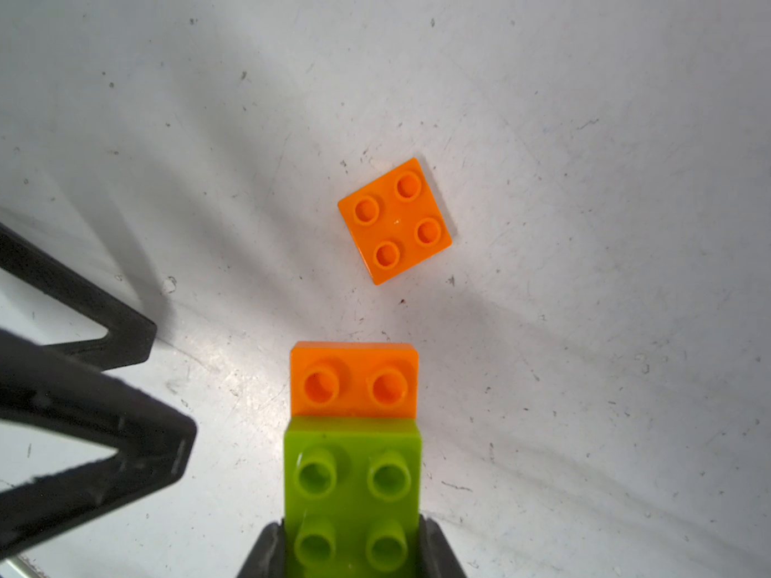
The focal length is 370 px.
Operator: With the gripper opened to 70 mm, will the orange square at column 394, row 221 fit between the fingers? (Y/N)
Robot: Y
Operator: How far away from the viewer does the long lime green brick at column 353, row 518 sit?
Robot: That's 8.4 cm.
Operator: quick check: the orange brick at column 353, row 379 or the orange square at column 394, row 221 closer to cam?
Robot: The orange brick.
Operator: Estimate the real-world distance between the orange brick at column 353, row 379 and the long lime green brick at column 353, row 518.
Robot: approx 2.9 cm
